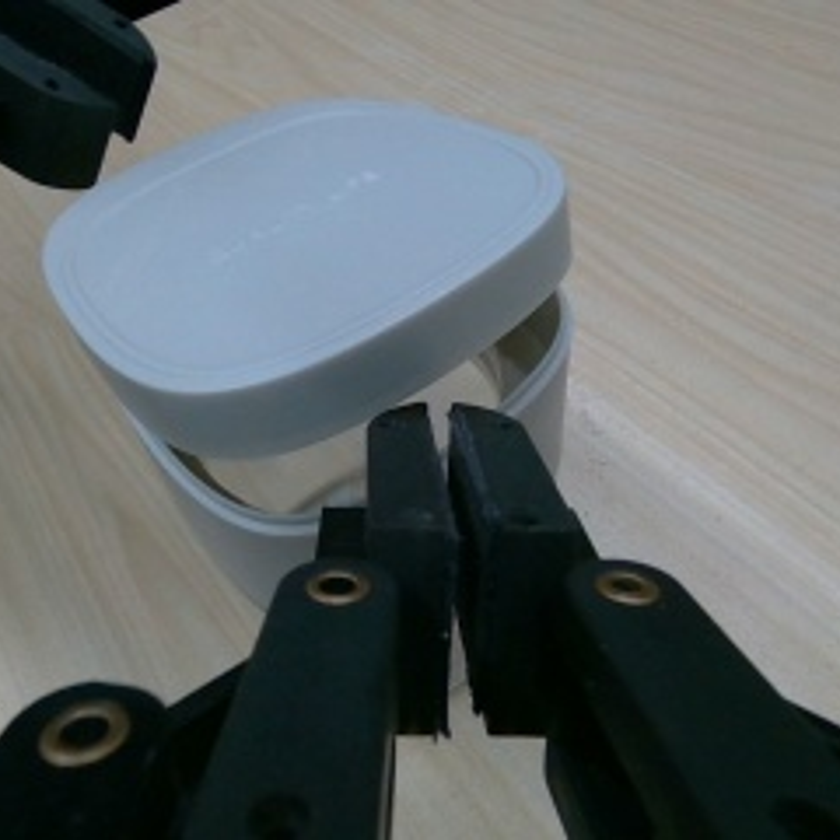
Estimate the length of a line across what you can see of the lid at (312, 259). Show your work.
Actual span ≈ 6.5 cm
Edge pixels: (105, 371), (527, 144)
Apparent span = √((527 - 105)² + (371 - 144)²) = 479 px
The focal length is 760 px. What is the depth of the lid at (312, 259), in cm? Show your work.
Depth = focal length × actual span / apparent span = 760 × 6.5 / 479 = 10.3 cm
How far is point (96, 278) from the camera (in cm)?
10.9
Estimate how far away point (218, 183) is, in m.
0.13
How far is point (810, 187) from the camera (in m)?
0.29
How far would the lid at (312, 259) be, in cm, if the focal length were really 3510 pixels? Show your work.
Depth = focal length × actual span / apparent span = 3510 × 6.5 / 479 = 47.6 cm
